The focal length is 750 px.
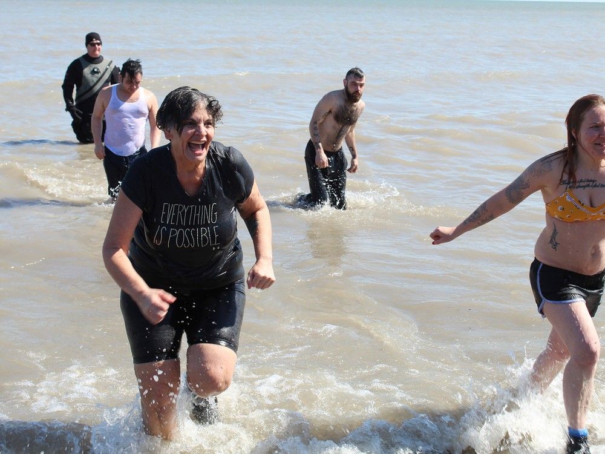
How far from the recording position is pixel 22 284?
20.4 ft

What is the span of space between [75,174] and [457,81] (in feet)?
43.3

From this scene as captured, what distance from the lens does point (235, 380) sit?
4719mm

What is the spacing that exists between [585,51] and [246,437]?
104ft

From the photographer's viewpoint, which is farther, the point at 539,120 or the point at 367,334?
the point at 539,120

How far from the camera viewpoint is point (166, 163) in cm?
341

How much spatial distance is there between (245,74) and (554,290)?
17.9m

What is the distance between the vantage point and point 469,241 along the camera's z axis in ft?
24.5

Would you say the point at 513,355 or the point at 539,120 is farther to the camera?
the point at 539,120

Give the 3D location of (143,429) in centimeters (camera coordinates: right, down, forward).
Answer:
(-80, 102, 376)

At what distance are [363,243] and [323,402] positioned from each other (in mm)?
3202

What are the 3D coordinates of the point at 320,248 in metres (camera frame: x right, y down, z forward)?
(0.18, 0.21, 7.40)

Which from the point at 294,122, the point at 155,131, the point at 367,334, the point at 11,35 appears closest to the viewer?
the point at 367,334

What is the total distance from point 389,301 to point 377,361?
3.52 feet

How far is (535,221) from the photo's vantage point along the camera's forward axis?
809 centimetres

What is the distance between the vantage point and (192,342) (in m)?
3.56

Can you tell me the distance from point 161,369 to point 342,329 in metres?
2.20

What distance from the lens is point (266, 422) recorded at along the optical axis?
14.0 feet

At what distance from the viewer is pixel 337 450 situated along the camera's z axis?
4000mm

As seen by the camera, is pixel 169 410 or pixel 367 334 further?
pixel 367 334

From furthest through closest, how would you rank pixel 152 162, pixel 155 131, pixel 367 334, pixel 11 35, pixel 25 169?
pixel 11 35 → pixel 25 169 → pixel 155 131 → pixel 367 334 → pixel 152 162

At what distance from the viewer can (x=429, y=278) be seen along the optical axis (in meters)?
6.50

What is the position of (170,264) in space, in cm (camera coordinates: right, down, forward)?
(-62, 17, 353)
